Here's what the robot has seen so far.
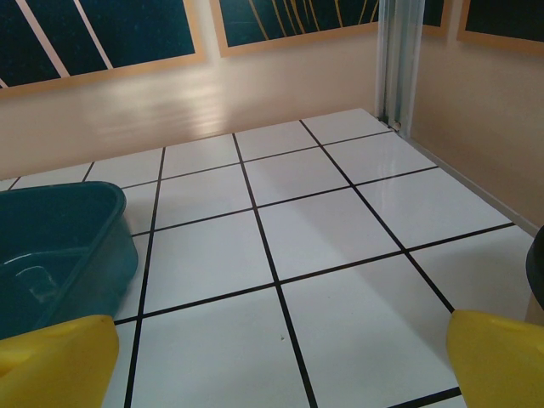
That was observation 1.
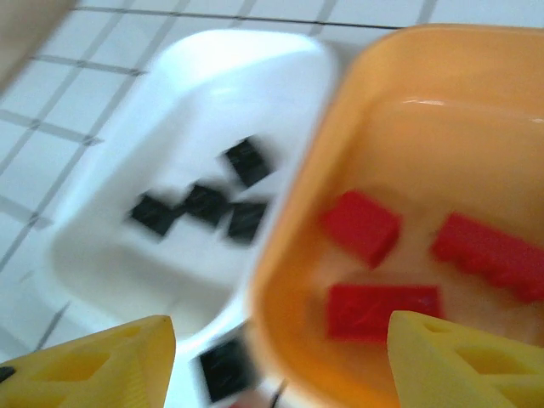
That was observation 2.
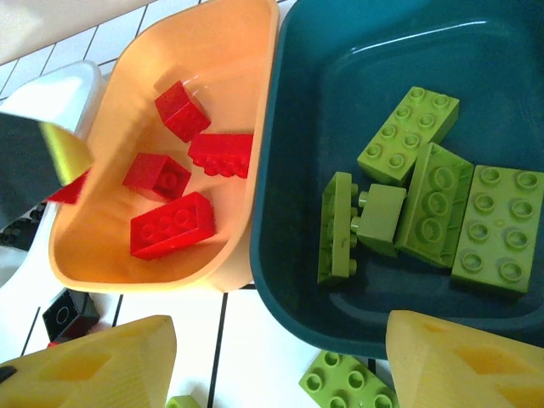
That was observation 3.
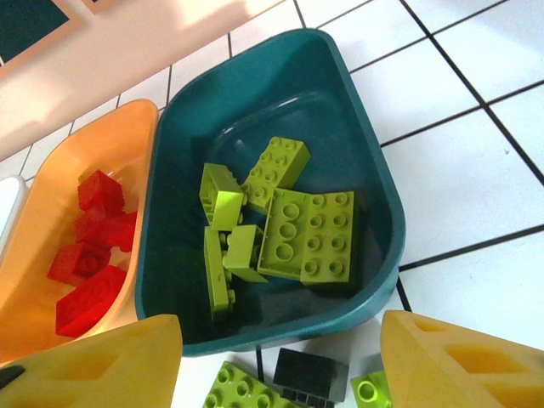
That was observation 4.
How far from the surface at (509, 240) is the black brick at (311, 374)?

About 136 mm apart.

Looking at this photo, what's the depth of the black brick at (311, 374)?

Roughly 173 mm from the viewpoint.

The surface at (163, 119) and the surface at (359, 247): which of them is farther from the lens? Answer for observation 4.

The surface at (163, 119), by depth.

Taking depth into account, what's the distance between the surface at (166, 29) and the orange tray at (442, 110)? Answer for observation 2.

It's about 344 mm.

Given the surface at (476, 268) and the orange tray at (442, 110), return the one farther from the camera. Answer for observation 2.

The orange tray at (442, 110) is the farther one.

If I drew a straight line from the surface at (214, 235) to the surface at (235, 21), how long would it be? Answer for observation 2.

Around 262 mm.

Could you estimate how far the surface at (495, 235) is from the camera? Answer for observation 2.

The surface at (495, 235) sits about 188 mm away.

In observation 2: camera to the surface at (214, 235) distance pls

274 mm, roughly.

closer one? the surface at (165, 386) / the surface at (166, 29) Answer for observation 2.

Pretty sure it's the surface at (165, 386).

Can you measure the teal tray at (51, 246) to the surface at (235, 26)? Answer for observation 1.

330 mm

